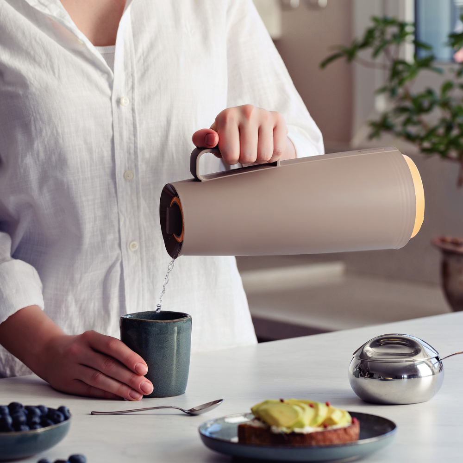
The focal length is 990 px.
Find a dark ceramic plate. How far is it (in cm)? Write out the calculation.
Pixel: (352, 450)
Opposite edges: (202, 439), (391, 441)
Size in pixels = sqrt((391 - 202)^2 + (441 - 439)^2) = 189 px
Actual size ≈ 16.5 cm
Distance from the camera = focal length * actual size / size in pixels = 990 * 16.5 / 189 = 86.4 cm
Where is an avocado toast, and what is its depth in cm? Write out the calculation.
Pixel: (298, 424)
Opposite edges: (240, 424), (359, 424)
Size in pixels = 359 - 240 = 119 px
Actual size ≈ 10.5 cm
Distance from the camera = focal length * actual size / size in pixels = 990 * 10.5 / 119 = 87.4 cm
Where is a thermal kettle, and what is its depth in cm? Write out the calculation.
Pixel: (294, 206)
Opposite edges: (159, 215), (422, 195)
Size in pixels = sqrt((422 - 159)^2 + (215 - 195)^2) = 264 px
Actual size ≈ 30.1 cm
Distance from the camera = focal length * actual size / size in pixels = 990 * 30.1 / 264 = 112.9 cm
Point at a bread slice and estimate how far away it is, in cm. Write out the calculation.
Pixel: (297, 437)
Opposite edges: (238, 436), (358, 435)
Size in pixels = sqrt((358 - 238)^2 + (436 - 435)^2) = 120 px
Actual size ≈ 10.6 cm
Distance from the camera = focal length * actual size / size in pixels = 990 * 10.6 / 120 = 87.5 cm
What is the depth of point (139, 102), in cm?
135.8
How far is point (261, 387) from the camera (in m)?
1.135
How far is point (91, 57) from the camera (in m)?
1.321
